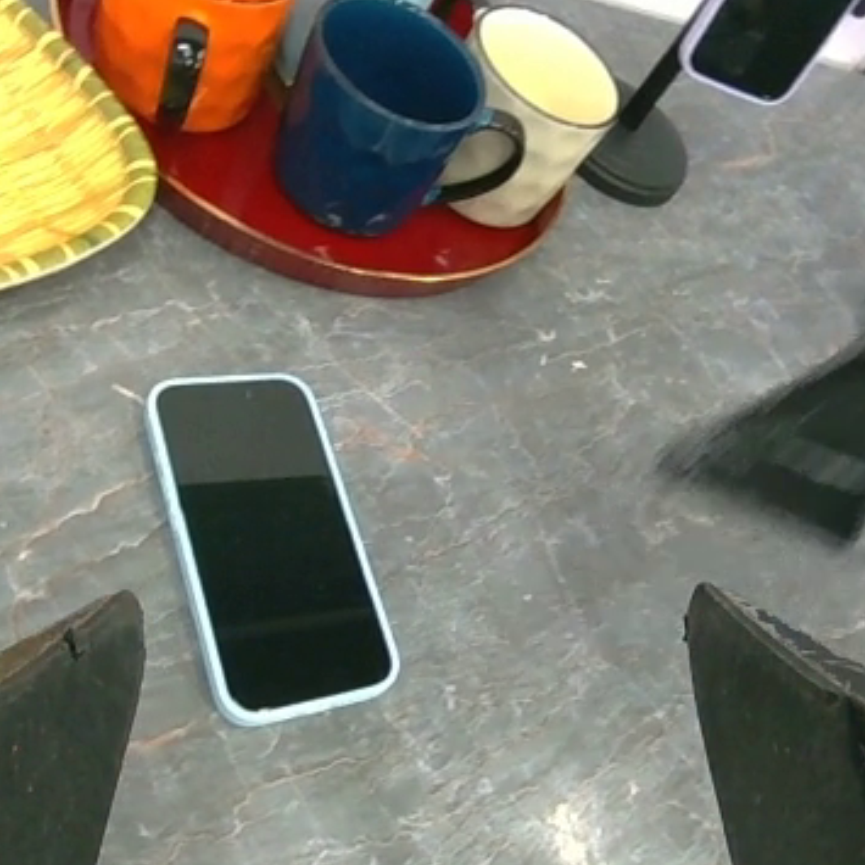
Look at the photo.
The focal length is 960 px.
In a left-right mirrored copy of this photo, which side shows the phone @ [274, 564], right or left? Right
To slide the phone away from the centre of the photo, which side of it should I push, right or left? Right
